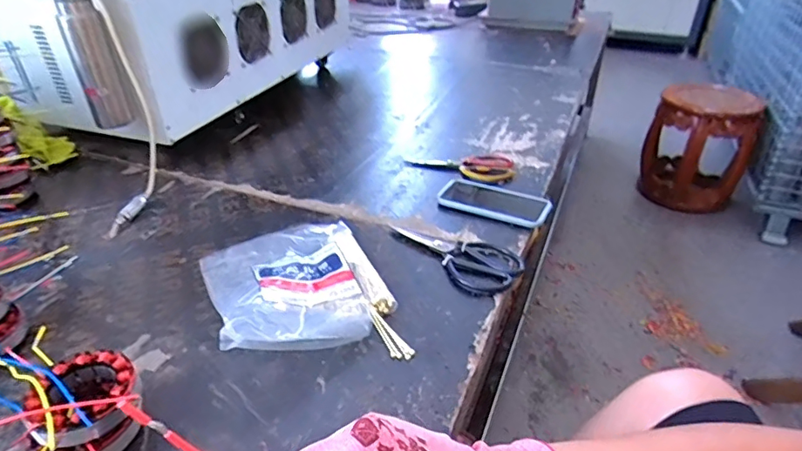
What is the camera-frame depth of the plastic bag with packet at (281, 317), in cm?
62.4
